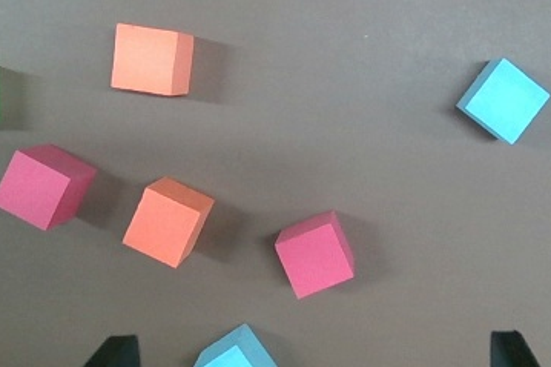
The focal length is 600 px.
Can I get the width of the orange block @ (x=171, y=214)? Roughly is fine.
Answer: 6 cm.
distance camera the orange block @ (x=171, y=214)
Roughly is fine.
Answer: 58 cm.
